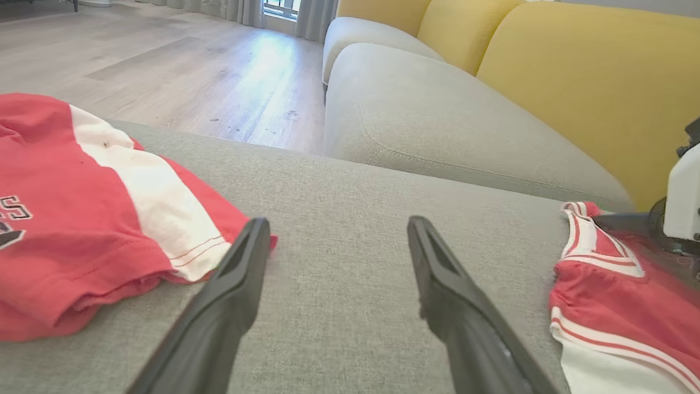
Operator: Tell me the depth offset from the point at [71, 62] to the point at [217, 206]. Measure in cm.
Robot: approx. -120.8 centimetres
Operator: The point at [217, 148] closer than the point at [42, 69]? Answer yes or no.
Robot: yes
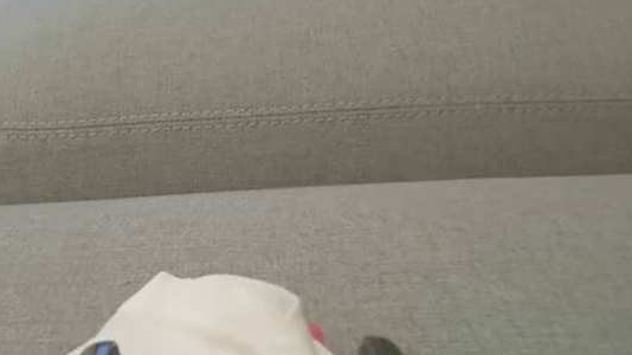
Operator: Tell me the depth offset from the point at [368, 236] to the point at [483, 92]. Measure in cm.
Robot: approx. 15.8 centimetres
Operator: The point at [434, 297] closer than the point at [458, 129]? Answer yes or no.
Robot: yes
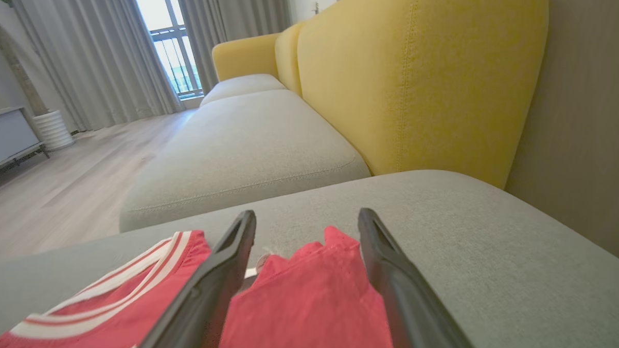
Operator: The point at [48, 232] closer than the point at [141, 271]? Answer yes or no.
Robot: no
